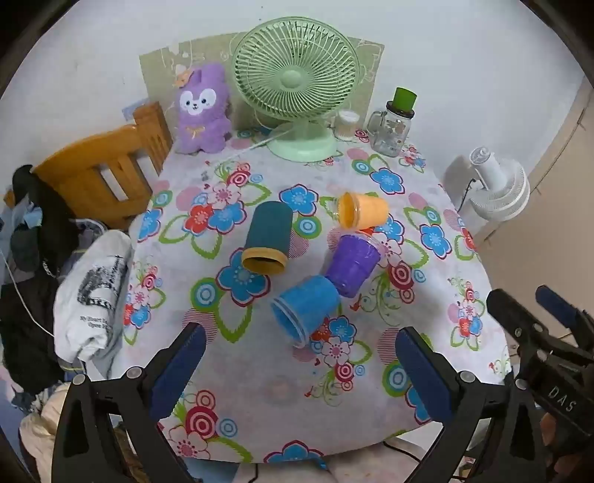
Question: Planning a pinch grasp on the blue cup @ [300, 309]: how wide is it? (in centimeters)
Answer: 5.9 centimeters

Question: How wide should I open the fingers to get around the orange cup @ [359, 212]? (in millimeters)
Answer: 58 millimeters

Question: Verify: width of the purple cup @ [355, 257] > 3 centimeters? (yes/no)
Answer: yes

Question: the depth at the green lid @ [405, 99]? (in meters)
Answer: 0.388 meters

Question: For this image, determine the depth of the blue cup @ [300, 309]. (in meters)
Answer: 0.262 meters

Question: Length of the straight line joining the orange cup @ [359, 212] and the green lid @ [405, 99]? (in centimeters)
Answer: 33.2 centimeters

